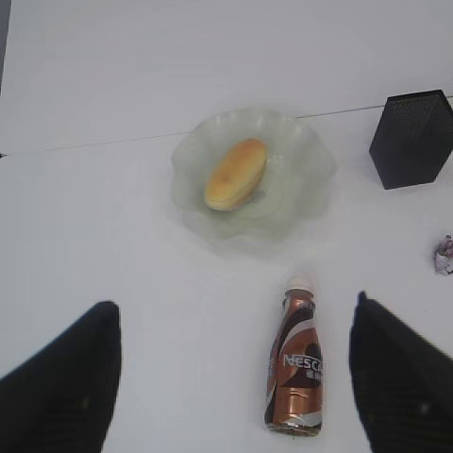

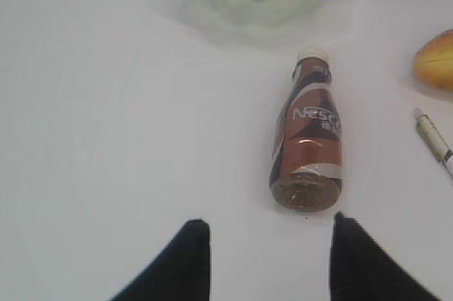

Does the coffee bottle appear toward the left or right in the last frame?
Right.
